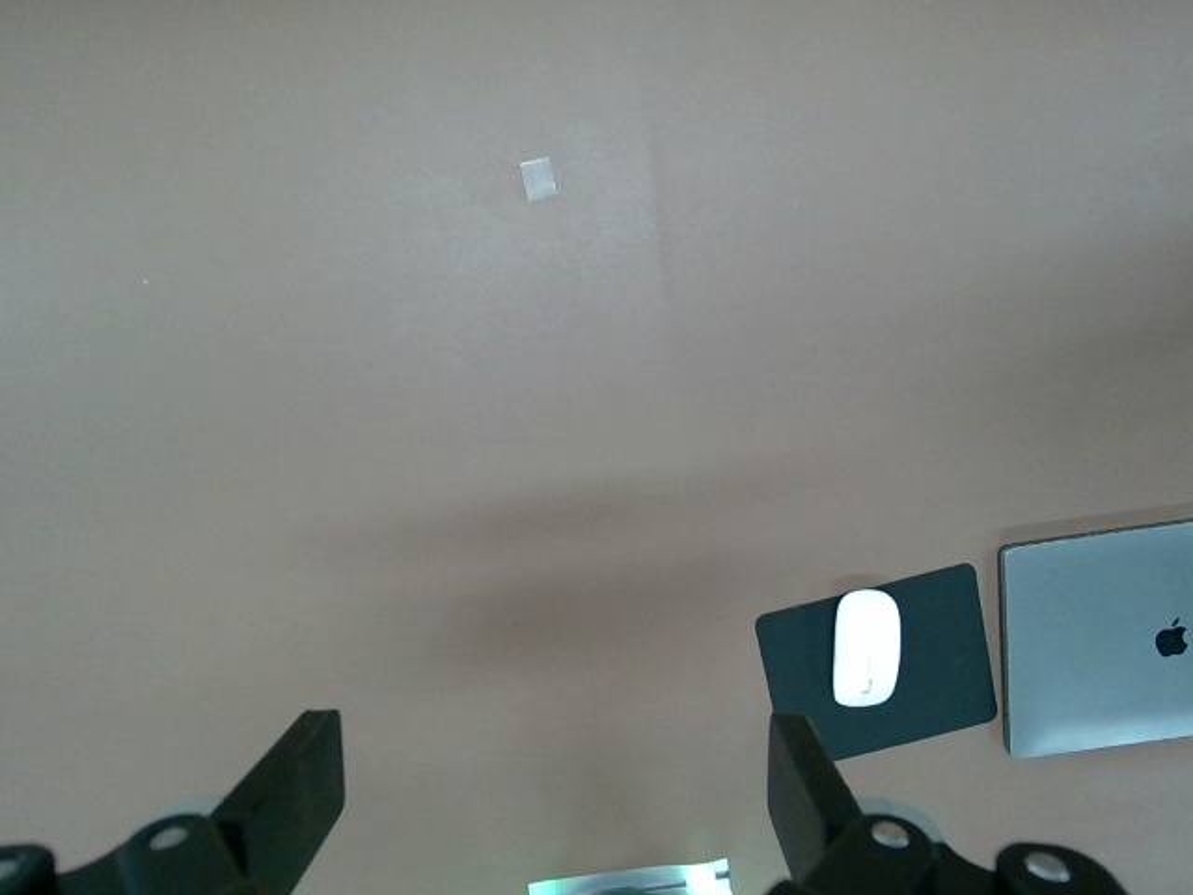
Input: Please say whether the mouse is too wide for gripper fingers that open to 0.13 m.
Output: No.
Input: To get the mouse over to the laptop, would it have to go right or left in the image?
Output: right
